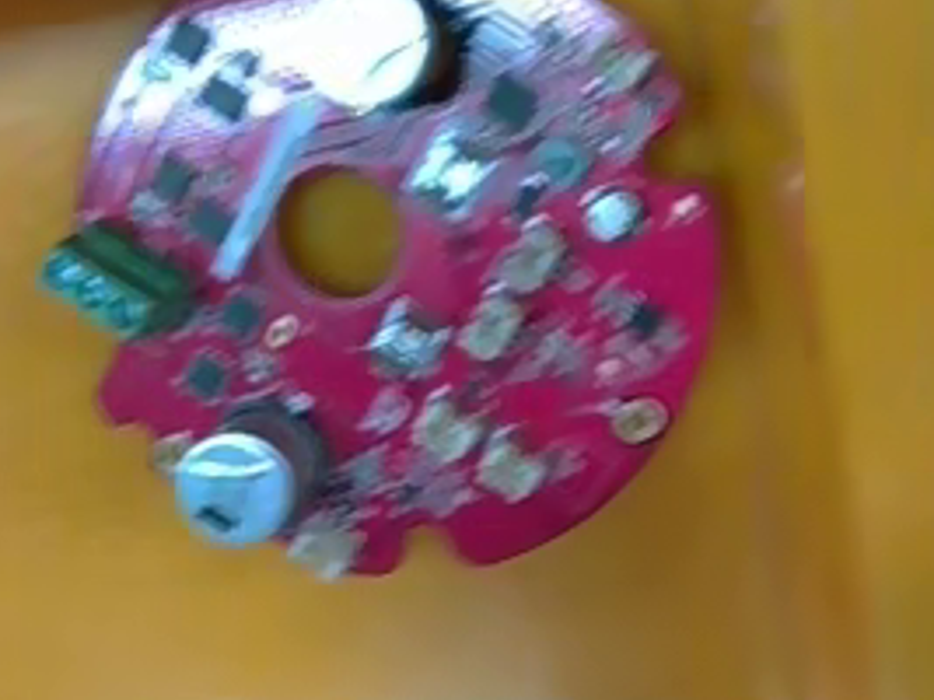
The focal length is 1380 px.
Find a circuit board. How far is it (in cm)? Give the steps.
Pixel: (540, 313)
Edges: (94, 144), (697, 361)
Span in pixels = sqrt((697 - 94)^2 + (361 - 144)^2) = 641 px
True span ≈ 9.0 cm
Depth = focal length * true span / span in pixels = 1380 * 9.0 / 641 = 19.4 cm
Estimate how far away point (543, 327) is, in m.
0.195
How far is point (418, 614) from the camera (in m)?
0.226
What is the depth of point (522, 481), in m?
0.199
